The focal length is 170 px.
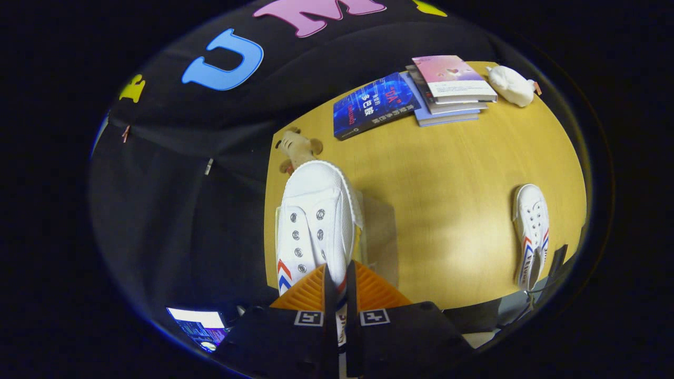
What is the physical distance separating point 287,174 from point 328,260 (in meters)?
0.569

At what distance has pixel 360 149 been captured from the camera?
18.30 inches

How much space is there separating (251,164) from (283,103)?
0.536m

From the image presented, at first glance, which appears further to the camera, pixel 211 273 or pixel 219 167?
pixel 219 167

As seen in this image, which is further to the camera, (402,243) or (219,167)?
(219,167)

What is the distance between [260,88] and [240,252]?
983mm

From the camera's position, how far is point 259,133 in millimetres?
834

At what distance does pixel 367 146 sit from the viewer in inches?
17.91

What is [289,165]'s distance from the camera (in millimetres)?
534

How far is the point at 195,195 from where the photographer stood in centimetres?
72.5

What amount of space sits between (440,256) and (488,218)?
0.442 feet

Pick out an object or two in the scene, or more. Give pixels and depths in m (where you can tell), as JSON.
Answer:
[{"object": "plush toy", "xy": [297, 150], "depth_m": 0.532}, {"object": "white toy", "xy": [509, 84]}, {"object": "clear box", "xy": [376, 231]}, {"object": "white shoe", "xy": [316, 221], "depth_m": 0.141}]

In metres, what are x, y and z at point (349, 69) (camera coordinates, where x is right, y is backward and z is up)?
(0.030, -0.479, 0.552)

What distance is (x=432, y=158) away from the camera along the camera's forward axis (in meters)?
0.345

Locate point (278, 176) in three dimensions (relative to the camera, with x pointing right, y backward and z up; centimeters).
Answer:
(-25.9, -67.5, 9.4)

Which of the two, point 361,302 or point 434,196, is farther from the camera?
point 434,196

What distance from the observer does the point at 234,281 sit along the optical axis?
74.1 centimetres

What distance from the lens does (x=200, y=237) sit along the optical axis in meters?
0.692
